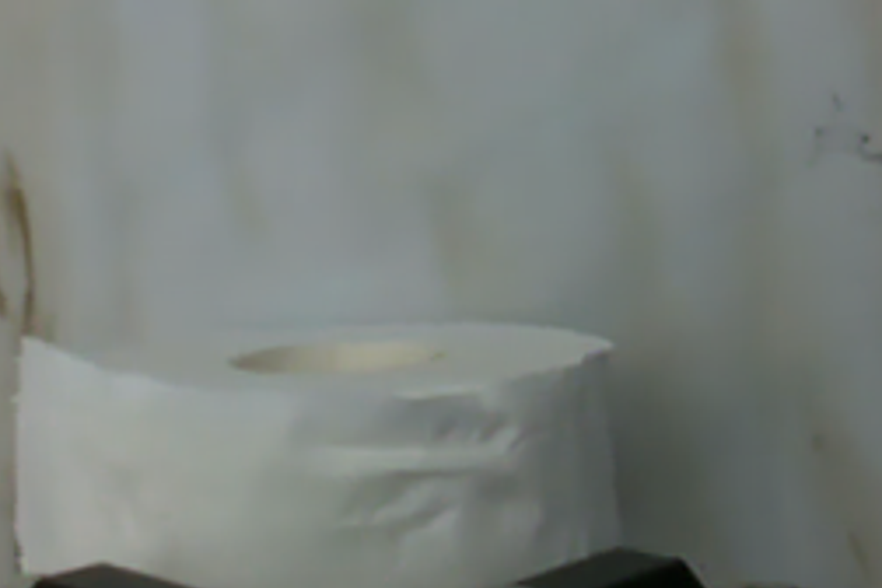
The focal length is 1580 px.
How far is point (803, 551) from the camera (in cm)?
34.6
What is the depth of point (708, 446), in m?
0.347
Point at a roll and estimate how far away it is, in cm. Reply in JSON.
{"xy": [334, 474], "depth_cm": 24.6}
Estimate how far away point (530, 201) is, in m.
0.349
